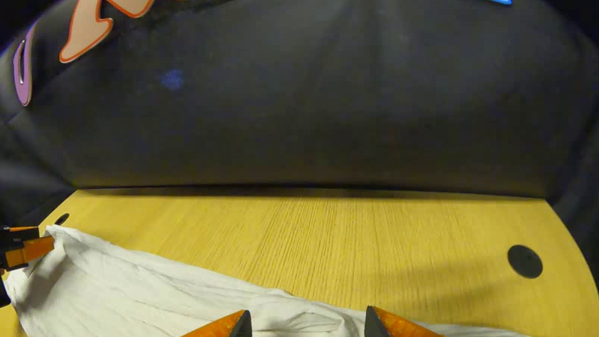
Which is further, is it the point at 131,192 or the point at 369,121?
the point at 131,192

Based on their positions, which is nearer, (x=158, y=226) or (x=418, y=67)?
(x=418, y=67)

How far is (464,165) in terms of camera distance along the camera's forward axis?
0.857ft

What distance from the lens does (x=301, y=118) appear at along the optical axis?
275 mm

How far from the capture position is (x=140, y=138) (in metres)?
0.322

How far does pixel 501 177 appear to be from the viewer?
0.836ft

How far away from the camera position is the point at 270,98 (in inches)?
10.59

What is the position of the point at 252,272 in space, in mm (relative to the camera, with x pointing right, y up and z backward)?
(-50, -120, -223)

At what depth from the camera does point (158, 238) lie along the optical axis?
29.2 centimetres

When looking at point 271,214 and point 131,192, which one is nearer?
point 271,214

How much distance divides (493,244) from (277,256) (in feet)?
0.850

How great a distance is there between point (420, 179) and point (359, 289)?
183 millimetres

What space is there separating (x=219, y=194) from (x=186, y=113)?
0.160m

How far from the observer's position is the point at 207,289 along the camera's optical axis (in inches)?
7.61

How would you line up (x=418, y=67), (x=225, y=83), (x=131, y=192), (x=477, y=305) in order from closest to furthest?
(x=477, y=305)
(x=418, y=67)
(x=225, y=83)
(x=131, y=192)

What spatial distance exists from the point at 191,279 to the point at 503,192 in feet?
1.441

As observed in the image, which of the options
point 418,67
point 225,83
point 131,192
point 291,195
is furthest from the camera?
point 131,192

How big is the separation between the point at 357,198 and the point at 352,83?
17.2cm

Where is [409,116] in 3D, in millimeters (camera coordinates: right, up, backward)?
(122, 72, -247)

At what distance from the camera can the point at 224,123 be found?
0.294m

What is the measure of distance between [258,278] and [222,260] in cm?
5.6

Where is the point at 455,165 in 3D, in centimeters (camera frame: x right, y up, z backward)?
(20.0, 1.4, -26.6)

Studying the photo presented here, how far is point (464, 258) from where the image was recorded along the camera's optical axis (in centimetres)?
19.6
